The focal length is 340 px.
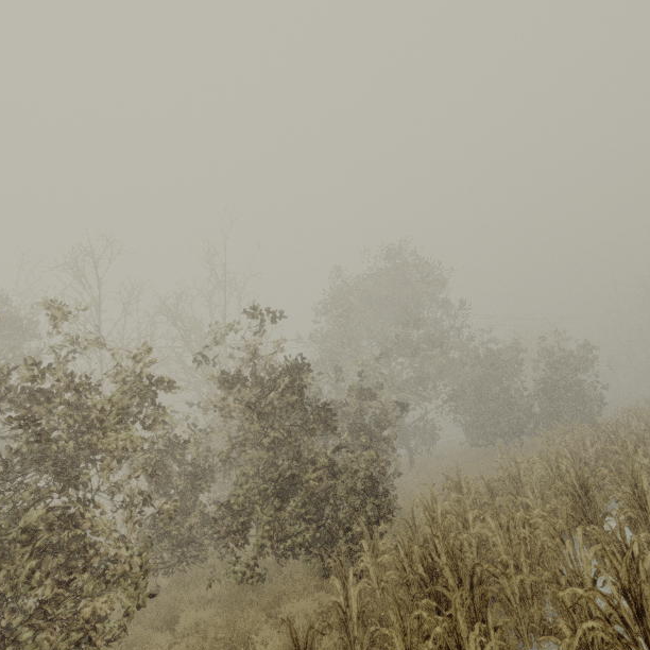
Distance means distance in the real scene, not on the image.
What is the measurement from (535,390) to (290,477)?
55.6 feet

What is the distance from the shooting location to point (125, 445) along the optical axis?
474cm

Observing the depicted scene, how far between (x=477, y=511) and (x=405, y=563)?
2339mm

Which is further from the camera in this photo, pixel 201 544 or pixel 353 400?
pixel 353 400

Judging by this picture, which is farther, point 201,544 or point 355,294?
point 355,294

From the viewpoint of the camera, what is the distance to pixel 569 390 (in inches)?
788

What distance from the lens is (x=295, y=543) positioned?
7554mm

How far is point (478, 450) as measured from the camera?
22.5 metres

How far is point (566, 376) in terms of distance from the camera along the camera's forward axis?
1970 centimetres

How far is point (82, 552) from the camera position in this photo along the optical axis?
5087 mm

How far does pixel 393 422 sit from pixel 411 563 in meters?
6.75

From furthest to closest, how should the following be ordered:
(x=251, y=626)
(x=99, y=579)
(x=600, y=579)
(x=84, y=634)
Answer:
1. (x=600, y=579)
2. (x=251, y=626)
3. (x=99, y=579)
4. (x=84, y=634)

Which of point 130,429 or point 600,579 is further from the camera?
point 600,579

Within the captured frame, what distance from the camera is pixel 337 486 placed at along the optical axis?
25.6 ft

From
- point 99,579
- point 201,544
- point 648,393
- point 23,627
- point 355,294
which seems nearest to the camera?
point 23,627

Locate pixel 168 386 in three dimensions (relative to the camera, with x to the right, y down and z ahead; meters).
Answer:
(-2.66, 1.04, 5.81)

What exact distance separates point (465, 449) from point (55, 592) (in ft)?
82.4

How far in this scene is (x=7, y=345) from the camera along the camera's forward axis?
12.1m

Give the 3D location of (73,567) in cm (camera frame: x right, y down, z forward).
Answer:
(-318, 309, 437)

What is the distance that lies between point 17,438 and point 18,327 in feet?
28.6

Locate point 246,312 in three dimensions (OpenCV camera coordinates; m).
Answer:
(-1.71, -0.26, 7.49)

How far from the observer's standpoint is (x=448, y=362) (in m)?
22.3

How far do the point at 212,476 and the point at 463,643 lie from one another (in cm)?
713
